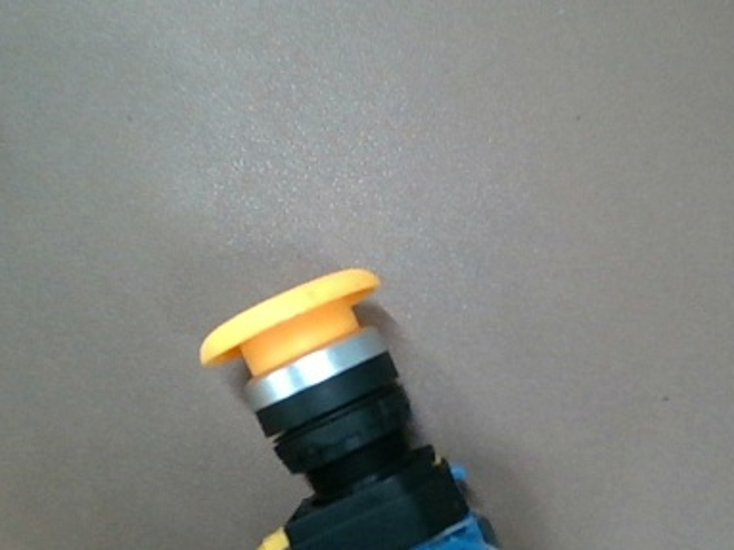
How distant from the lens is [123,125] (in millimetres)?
179

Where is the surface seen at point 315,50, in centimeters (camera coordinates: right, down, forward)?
(-1.2, -5.3, 17.9)

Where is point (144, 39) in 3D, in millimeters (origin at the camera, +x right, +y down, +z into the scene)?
(-52, -55, 182)

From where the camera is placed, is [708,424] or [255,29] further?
[255,29]

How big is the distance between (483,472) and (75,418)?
0.301 feet

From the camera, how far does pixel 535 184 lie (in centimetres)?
17.1

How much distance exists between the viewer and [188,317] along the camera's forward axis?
0.562ft

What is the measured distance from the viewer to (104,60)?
0.181 m

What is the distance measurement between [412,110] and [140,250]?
7.0cm

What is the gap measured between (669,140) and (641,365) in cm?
5.3

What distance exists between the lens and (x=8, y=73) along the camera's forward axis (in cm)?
18.2

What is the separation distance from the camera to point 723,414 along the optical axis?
160 millimetres

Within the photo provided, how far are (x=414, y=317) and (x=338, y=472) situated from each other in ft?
0.140

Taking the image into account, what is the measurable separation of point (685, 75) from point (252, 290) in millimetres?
114

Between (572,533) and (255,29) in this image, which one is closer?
(572,533)

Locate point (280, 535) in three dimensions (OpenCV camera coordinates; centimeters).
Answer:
(-1.6, 4.9, 14.0)

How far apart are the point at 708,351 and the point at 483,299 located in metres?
0.053

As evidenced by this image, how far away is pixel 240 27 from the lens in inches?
7.11

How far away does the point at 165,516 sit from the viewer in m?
0.165

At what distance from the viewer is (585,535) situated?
15.9 cm
